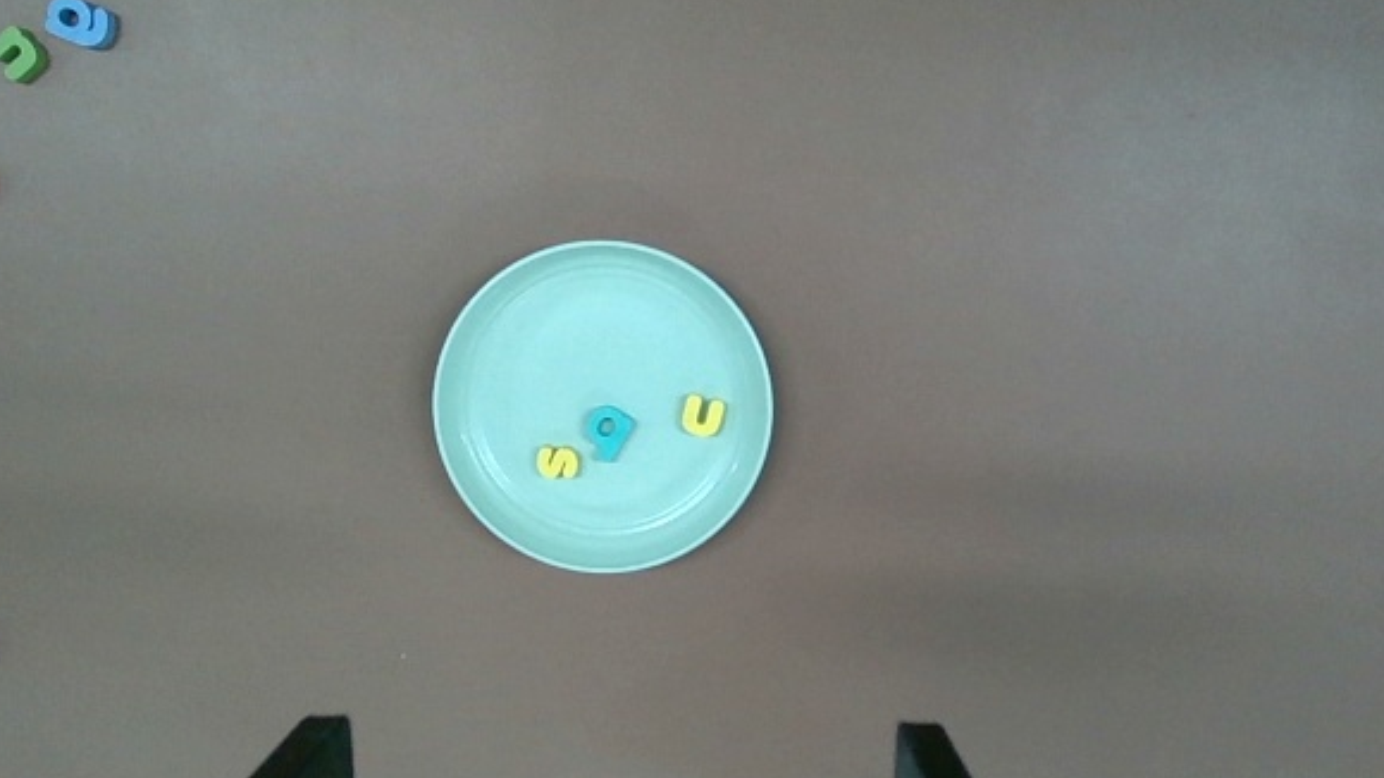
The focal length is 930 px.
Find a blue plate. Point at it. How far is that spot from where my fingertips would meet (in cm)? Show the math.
Where the fingertips would meet: pixel (632, 743), depth ≈ 16.4 cm
Blue plate: pixel (588, 325), depth ≈ 55.1 cm
Forward = object depth - fingertip depth = 55.1 - 16.4 = 38.7 cm
Right of the fingertips ≈ -5.2 cm
Down from the fingertips ≈ -10.8 cm
Straight-line distance = sqrt(forward^2 + right^2 + down^2) = sqrt(38.7^2 + (-5.2)^2 + (-10.8)^2) = 40.5 cm
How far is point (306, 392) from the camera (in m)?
0.56
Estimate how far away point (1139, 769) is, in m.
0.61
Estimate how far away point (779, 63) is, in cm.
52.9
